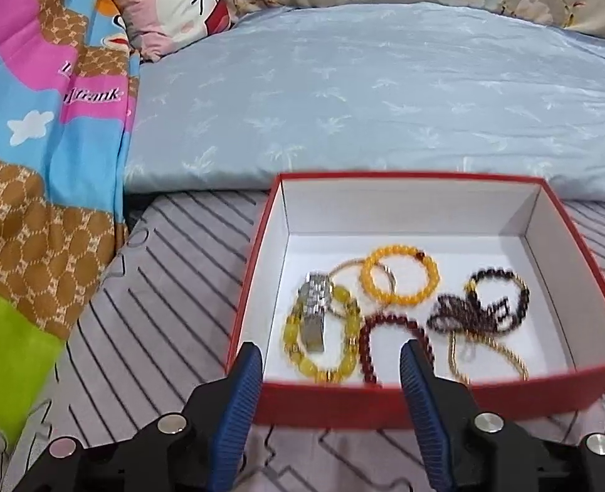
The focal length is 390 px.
**Which one is more in the foreground, pixel (87, 294) or pixel (8, 358)?**
pixel (8, 358)

**Compute the depth of pixel (54, 142) in camera coordinates. Use cm. Digits only.**
38.2

**Depth order question: does pixel (516, 230) come after pixel (56, 80) going away from the camera?**
no

